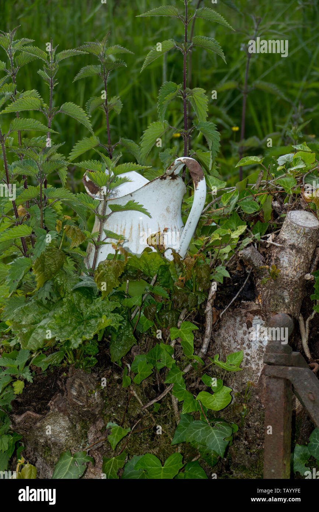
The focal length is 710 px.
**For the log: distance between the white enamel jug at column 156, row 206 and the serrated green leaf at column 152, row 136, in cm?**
16 centimeters

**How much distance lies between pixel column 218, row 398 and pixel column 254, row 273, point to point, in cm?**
22 centimeters

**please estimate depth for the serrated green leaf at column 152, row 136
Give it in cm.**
135 centimeters

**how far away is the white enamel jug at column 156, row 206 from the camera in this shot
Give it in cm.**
127 centimeters

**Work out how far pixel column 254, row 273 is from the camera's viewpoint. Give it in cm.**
122 centimeters

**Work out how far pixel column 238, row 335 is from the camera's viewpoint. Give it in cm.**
120 centimeters

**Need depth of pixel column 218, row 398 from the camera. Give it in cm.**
116 centimeters

